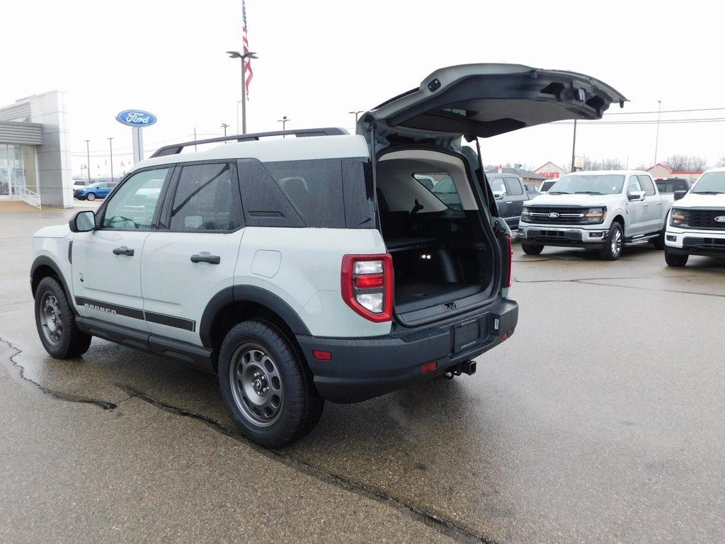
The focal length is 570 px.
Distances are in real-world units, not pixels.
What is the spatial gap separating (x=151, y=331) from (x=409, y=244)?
80.5 inches

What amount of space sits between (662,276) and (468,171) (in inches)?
292

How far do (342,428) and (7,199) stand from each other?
1531 inches

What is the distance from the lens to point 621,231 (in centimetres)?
1259

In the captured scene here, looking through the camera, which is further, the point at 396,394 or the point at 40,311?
the point at 40,311

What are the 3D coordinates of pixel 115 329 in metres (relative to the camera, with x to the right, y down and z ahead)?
(-1.99, 0.46, 4.59)

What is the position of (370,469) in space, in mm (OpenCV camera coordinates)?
(48, 1160, 3346)

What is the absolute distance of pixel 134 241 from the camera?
4352 millimetres

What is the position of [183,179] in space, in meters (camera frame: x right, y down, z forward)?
(-1.30, -0.67, 4.14)

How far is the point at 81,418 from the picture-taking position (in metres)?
4.04

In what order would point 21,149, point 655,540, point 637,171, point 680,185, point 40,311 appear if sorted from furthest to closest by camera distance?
point 21,149 → point 680,185 → point 637,171 → point 40,311 → point 655,540

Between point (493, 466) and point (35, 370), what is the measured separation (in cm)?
406

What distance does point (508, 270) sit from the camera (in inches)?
174

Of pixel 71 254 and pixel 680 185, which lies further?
pixel 680 185

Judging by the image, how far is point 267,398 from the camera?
3.60 metres

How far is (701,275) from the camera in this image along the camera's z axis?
10.3m

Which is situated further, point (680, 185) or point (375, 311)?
point (680, 185)

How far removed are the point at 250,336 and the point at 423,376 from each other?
109 centimetres

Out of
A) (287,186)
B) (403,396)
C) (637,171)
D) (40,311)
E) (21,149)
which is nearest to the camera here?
(287,186)

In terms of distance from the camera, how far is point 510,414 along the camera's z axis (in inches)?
163

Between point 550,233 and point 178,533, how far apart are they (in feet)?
36.6

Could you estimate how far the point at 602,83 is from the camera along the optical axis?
11.5 feet

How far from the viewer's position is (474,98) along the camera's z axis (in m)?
3.16
